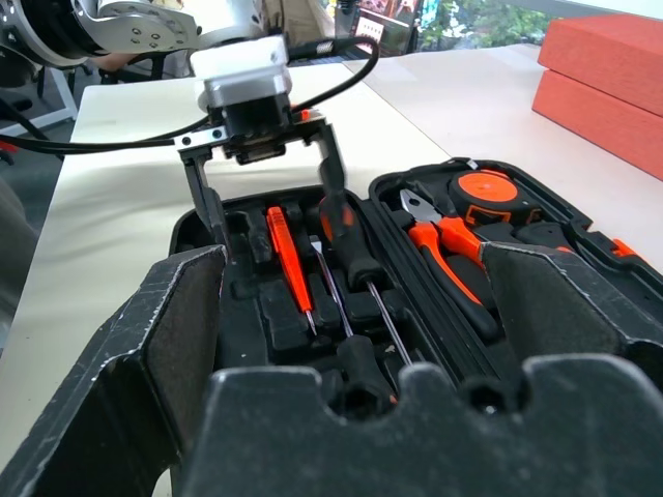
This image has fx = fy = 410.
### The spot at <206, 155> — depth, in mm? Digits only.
254

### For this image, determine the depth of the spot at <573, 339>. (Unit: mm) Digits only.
68

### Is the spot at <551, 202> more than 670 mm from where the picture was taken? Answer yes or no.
No.

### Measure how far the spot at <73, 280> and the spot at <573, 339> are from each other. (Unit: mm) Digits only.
300

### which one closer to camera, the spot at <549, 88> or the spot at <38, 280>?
spot at <38, 280>

